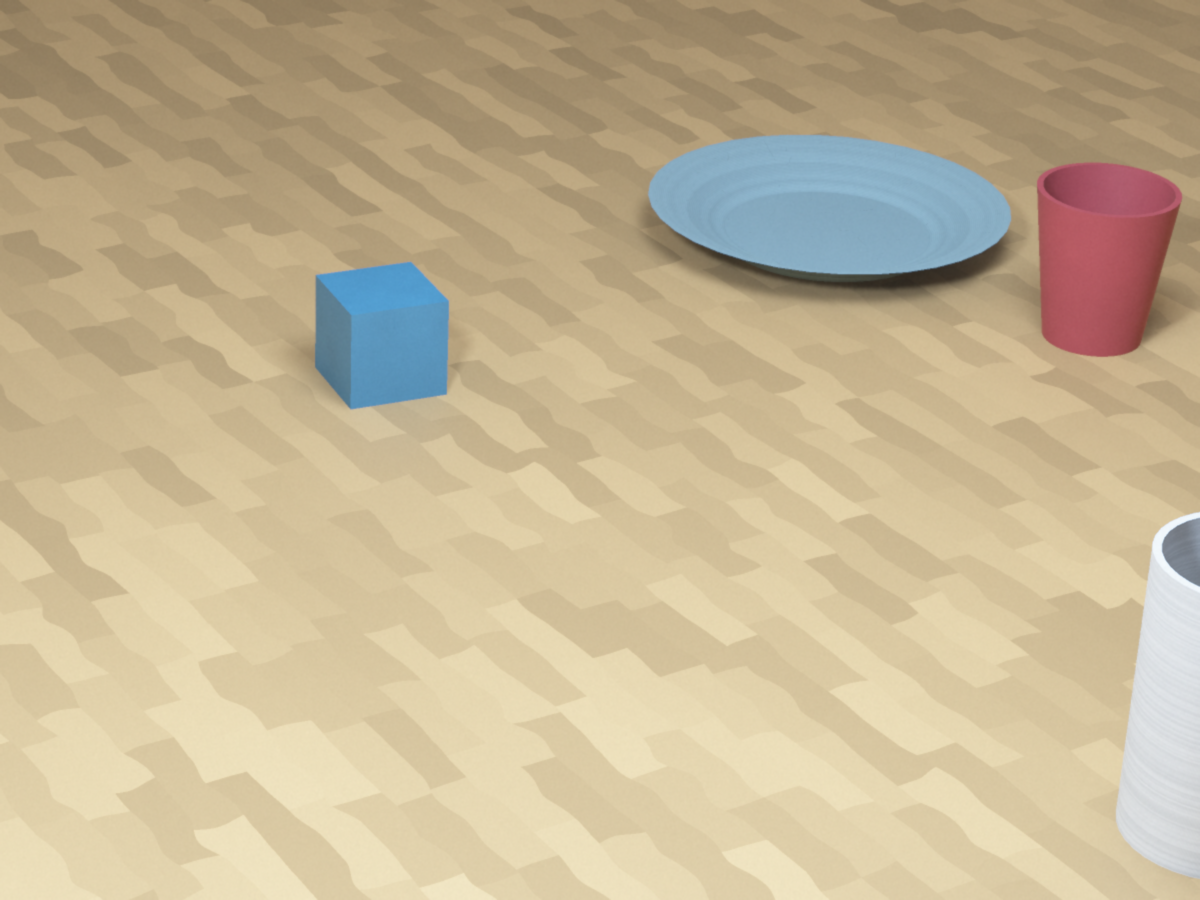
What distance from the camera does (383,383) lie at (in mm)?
1441

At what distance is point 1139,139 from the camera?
178.4cm

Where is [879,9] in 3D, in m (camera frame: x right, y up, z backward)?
(0.170, 0.269, -1.963)

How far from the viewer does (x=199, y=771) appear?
3.840 ft

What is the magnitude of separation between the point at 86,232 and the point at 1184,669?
700 millimetres

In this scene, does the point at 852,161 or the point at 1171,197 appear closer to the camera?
the point at 1171,197

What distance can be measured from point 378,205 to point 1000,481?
15.93 inches

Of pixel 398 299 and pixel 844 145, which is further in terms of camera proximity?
pixel 844 145

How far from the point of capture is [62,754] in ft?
3.860

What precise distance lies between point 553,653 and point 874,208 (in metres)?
0.486

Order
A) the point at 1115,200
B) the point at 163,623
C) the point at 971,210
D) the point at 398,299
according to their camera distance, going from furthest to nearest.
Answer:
the point at 971,210 → the point at 1115,200 → the point at 398,299 → the point at 163,623

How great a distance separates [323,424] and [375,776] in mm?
288

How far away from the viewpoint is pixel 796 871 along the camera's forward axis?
44.48 inches

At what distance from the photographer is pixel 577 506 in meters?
1.367

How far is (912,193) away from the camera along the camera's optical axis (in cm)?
167.5

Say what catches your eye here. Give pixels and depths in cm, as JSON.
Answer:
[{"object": "cup", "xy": [1101, 253], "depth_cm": 149.4}]

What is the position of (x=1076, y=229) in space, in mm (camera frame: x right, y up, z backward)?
(221, 102, -1492)

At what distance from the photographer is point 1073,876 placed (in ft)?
3.722
